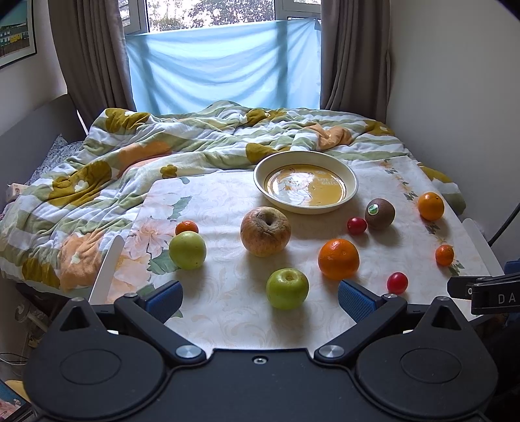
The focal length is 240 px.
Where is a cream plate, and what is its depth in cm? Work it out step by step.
Pixel: (302, 182)
Edge pixels: (254, 182), (357, 182)
Size in the image = 357 - 254 = 103 px
Physical size ≈ 19.2 cm
Depth = focal length * physical size / size in the image = 240 * 19.2 / 103 = 44.7 cm
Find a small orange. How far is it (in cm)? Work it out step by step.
Pixel: (338, 258)
Edge pixels: (318, 266), (358, 252)
Size in the image = sqrt((358 - 318)^2 + (266 - 252)^2) = 42 px
Physical size ≈ 5.6 cm
Depth = focal length * physical size / size in the image = 240 * 5.6 / 42 = 32.0 cm
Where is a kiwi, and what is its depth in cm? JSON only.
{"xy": [380, 213], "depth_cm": 35.6}
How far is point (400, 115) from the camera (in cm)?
113.6
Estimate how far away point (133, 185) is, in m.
0.775
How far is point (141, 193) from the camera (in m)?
0.767
